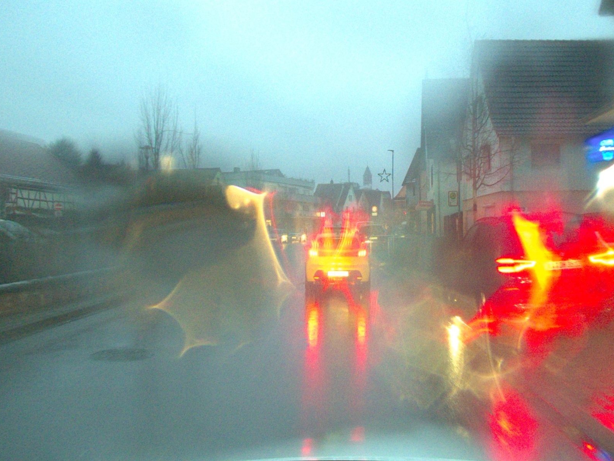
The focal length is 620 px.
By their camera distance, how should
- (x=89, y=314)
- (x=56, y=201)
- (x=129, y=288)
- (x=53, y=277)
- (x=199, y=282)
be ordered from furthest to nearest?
(x=56, y=201)
(x=199, y=282)
(x=129, y=288)
(x=53, y=277)
(x=89, y=314)

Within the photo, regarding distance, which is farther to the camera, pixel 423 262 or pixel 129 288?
pixel 423 262

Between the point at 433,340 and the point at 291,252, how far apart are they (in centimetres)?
709

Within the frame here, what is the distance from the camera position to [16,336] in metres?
8.80

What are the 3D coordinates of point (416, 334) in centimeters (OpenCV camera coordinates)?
(162, 147, 908)

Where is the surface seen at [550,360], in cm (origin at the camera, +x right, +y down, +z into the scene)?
(284, 144, 712)

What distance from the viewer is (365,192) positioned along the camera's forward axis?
68.5 meters

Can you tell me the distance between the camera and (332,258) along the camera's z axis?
50.7ft

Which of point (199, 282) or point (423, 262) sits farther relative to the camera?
point (423, 262)

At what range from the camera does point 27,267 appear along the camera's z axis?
12.4 meters

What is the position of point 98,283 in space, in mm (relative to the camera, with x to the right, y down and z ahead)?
(-4529, 1099, 13671)

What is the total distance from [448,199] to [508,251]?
30828 mm

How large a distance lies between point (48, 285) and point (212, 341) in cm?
423

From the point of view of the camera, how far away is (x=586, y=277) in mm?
8164

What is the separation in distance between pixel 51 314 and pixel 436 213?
1209 inches

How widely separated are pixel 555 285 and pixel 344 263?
762 cm

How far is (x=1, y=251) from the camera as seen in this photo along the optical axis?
35.0ft

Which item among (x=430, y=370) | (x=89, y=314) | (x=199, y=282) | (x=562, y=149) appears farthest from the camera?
(x=562, y=149)

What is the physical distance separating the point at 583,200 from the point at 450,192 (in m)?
8.35

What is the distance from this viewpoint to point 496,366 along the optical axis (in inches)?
279

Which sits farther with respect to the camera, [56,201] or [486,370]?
[56,201]

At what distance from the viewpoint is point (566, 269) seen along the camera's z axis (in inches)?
323

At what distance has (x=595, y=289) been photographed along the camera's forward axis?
8.11 m
